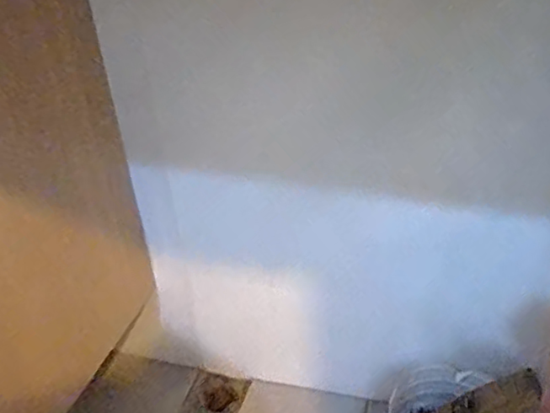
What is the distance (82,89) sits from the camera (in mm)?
716

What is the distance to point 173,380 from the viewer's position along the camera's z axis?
1.072 meters

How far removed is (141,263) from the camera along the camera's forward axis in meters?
0.880

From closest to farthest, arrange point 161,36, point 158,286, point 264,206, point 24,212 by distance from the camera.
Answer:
point 24,212 < point 161,36 < point 264,206 < point 158,286

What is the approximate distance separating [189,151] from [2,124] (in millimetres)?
272

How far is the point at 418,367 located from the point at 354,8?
1.880ft

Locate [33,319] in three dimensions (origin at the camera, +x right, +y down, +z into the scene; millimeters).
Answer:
(-285, 134, 758)

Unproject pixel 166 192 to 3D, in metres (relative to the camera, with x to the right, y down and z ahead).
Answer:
(-0.155, -0.023, 0.875)

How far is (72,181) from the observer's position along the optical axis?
744mm

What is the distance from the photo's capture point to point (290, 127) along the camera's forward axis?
0.839 meters

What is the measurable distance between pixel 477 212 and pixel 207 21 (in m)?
0.463

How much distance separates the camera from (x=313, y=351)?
0.994m

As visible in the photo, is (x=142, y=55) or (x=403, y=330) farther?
(x=403, y=330)

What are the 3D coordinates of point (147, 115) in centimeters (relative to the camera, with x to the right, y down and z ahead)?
(-17.6, -13.2, 83.6)

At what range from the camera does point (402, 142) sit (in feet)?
2.638

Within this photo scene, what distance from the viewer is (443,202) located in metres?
0.796

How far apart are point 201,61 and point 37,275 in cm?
34.2

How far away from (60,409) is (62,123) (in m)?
0.373

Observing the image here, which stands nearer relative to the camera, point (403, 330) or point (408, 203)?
point (408, 203)

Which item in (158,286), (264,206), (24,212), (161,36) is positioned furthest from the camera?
(158,286)

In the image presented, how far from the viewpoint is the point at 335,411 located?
97.7 centimetres

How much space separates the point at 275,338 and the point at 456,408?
0.318 metres

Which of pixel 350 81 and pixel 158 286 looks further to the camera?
pixel 158 286
